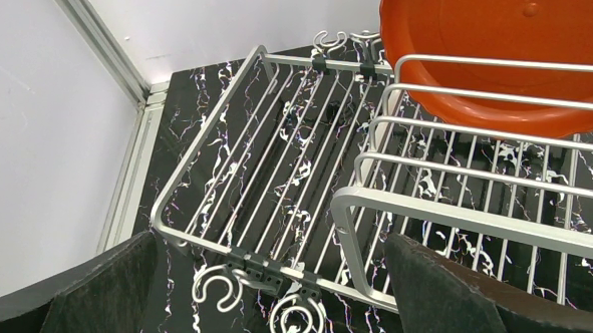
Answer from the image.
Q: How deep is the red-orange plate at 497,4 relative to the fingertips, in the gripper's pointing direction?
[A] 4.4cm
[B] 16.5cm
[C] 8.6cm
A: [B]
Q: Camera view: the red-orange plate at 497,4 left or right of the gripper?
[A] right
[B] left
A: [A]
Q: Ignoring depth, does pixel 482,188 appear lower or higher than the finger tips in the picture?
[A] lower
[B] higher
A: [B]
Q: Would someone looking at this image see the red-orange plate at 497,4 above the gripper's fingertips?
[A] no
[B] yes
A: [B]
